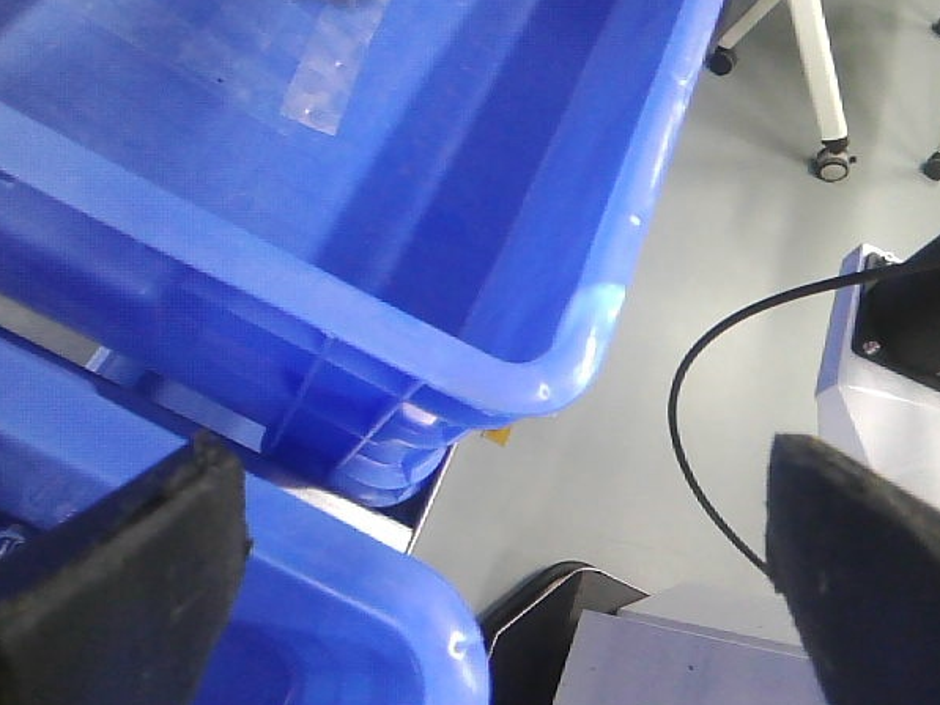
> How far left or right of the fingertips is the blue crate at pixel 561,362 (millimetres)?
Right: 19 mm.
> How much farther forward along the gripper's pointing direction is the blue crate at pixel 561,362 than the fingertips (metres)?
0.095 m.
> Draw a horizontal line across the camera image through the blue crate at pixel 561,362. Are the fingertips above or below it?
Below.
